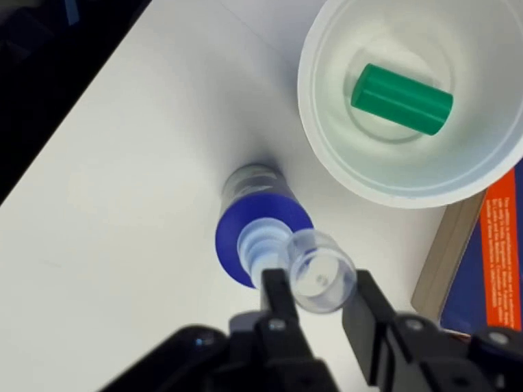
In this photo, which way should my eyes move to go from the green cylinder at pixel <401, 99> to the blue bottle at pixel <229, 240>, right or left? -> left
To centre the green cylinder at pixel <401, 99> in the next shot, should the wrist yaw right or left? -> right
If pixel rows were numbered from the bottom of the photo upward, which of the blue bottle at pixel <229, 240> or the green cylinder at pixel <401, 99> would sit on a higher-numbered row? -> the green cylinder
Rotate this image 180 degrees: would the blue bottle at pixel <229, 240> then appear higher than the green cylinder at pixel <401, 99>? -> yes
